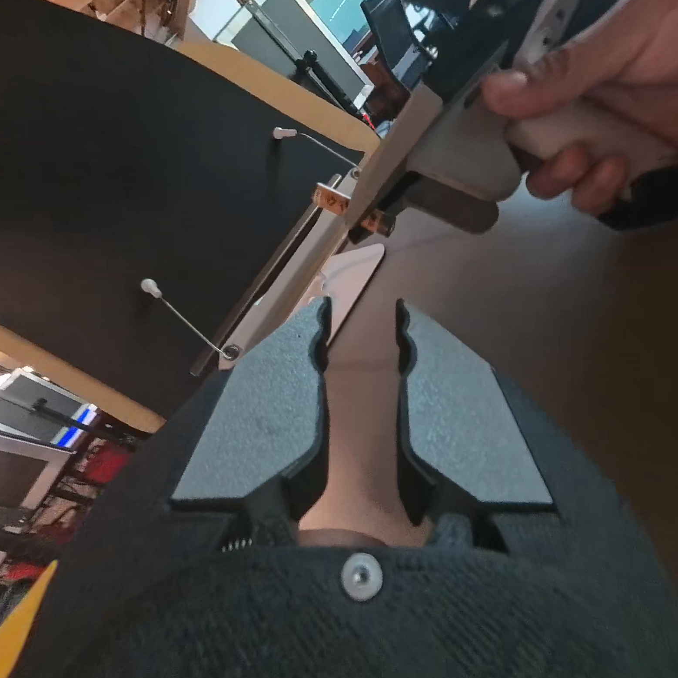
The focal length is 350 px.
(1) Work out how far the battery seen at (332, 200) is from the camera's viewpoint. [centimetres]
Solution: Roughly 17.0 centimetres
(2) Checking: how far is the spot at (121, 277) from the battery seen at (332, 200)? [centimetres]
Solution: Roughly 20.2 centimetres
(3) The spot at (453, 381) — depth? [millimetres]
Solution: Roughly 88 millimetres
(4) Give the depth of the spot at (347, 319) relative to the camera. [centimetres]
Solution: Roughly 36.9 centimetres
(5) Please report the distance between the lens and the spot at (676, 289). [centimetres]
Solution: Roughly 14.6 centimetres
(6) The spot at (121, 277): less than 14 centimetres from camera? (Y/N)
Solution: N
